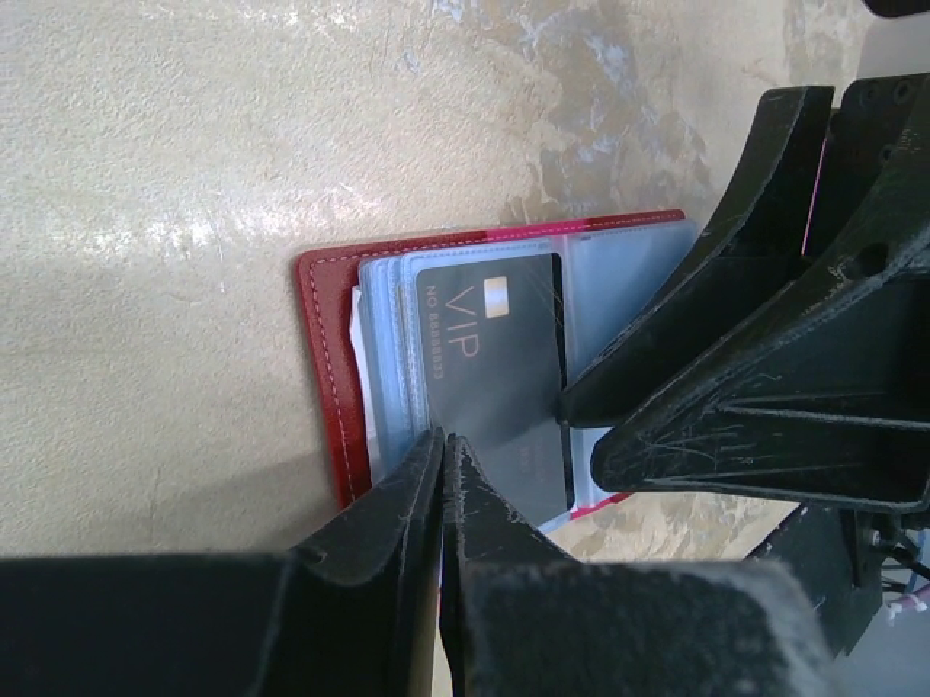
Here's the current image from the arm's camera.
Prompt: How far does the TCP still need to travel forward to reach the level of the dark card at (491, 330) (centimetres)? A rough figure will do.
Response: 3 cm.

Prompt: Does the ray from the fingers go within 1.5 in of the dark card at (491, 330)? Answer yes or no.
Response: Yes.

